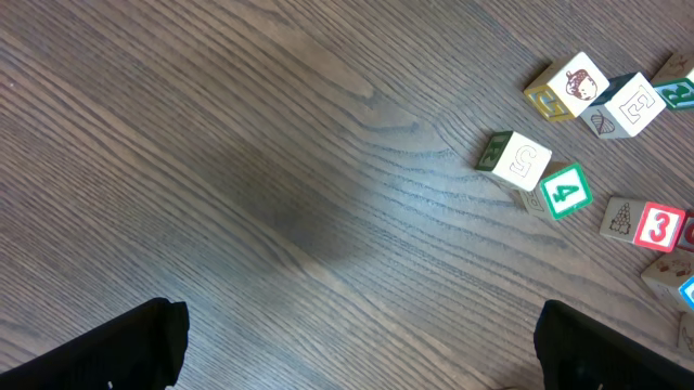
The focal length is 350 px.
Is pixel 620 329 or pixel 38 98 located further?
pixel 620 329

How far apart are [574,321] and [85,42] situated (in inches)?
11.91

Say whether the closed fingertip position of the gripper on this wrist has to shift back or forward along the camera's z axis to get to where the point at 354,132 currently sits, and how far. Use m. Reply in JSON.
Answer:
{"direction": "forward", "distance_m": 0.153}

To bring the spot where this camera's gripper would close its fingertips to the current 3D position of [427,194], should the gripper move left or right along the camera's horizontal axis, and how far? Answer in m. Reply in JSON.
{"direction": "right", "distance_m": 0.058}

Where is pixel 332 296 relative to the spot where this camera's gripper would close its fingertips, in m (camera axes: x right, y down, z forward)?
(-0.011, 0.040, 0.165)

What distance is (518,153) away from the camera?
0.738 ft

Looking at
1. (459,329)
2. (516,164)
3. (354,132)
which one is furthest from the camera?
(459,329)

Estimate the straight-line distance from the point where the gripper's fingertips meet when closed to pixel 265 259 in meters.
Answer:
0.170

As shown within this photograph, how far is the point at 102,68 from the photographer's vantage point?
0.234 metres

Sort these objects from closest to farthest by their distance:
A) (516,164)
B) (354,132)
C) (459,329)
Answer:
1. (516,164)
2. (354,132)
3. (459,329)

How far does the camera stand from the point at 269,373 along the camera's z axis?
264mm

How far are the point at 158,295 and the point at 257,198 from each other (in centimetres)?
10.1

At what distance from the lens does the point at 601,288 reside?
272 millimetres

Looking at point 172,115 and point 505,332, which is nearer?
point 172,115

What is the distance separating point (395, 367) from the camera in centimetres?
26.9

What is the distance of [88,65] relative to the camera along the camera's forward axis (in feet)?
0.766

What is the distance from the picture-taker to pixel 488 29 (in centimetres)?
24.6

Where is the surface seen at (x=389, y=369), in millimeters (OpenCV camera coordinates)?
(32, 134, 269)

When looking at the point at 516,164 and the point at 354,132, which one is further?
the point at 354,132

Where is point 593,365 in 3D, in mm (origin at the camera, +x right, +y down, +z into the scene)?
(48, 33, 68)

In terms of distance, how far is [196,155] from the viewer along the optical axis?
243 millimetres

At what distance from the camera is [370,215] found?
255 mm

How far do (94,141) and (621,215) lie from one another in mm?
373

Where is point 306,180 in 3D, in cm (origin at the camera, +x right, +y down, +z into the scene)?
(-3.0, -1.1, 25.0)

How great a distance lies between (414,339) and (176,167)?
0.215 meters

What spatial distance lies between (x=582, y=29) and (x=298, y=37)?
203mm

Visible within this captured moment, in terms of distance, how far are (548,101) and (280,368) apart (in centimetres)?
27.0
